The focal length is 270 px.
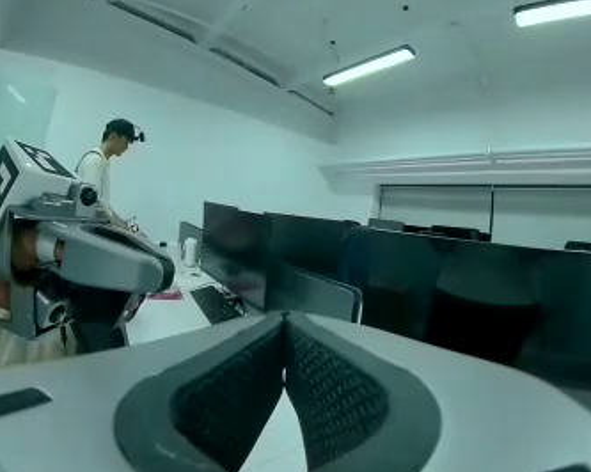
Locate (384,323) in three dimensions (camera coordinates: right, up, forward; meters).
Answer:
(0.186, -0.189, 0.560)

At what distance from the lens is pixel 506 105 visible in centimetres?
256.3

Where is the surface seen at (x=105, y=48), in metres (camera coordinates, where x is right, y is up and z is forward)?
(-2.328, 2.171, 2.306)

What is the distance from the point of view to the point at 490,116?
2732mm

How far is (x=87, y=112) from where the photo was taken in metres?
2.333

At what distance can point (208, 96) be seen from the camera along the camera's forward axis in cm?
324.3

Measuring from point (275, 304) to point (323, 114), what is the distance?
4335 millimetres

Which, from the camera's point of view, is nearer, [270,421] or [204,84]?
[270,421]

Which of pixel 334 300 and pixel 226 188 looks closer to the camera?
pixel 334 300

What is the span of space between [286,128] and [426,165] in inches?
88.17

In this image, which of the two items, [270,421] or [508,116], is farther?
[508,116]

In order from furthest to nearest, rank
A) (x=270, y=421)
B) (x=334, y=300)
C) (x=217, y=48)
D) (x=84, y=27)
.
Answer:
(x=217, y=48), (x=84, y=27), (x=334, y=300), (x=270, y=421)

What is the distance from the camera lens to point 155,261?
17.0 centimetres

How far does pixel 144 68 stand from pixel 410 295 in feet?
12.223

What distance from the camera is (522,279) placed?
368 millimetres

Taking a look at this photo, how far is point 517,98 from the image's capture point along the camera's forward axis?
2.443 metres

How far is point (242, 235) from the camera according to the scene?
1.134 m

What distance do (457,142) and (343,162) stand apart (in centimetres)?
169.2

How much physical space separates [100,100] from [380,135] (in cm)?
398.0

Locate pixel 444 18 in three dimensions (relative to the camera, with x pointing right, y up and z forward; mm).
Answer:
(1585, 2148, 1994)

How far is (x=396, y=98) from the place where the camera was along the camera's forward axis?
3688 mm

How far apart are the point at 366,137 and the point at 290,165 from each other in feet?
4.511

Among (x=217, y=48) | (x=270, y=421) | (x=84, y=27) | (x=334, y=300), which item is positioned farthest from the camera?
(x=217, y=48)
